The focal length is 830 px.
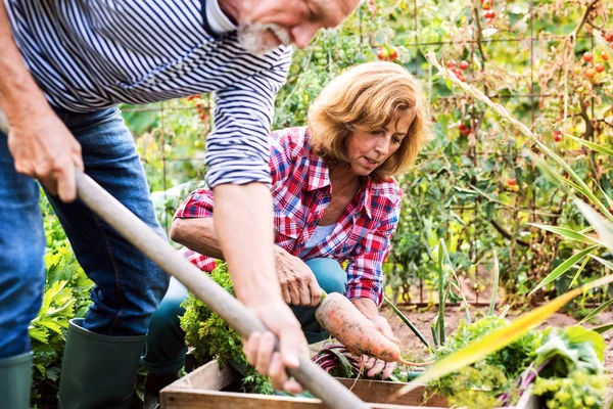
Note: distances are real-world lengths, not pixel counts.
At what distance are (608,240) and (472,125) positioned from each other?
211 cm

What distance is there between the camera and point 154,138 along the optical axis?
173 inches

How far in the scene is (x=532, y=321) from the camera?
4.68ft

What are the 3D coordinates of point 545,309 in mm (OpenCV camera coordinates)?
(410, 180, 1421)

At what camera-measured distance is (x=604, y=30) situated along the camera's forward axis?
3.55m

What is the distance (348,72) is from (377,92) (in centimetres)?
19

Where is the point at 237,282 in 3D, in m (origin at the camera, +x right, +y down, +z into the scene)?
(-0.14, 0.15, 1.62)

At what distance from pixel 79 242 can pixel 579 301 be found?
7.99 feet

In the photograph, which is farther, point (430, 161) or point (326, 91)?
point (430, 161)

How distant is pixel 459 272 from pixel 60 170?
2.70 metres

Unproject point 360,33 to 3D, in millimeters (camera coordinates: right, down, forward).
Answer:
(248, -790, 3812)

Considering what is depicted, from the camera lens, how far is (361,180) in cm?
266

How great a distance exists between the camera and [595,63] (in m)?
3.56

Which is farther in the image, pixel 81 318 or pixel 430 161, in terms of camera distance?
pixel 430 161

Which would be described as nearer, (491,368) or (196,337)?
(491,368)

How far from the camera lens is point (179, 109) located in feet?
14.3

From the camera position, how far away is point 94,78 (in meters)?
1.71

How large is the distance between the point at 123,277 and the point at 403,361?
2.41 feet

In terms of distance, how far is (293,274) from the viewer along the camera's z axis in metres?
2.16

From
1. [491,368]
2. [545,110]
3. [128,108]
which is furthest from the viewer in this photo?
[128,108]

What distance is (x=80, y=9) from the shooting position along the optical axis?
1.65 m

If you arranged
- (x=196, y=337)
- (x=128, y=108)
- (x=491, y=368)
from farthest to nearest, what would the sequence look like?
(x=128, y=108) > (x=196, y=337) > (x=491, y=368)

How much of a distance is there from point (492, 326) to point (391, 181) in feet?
3.12
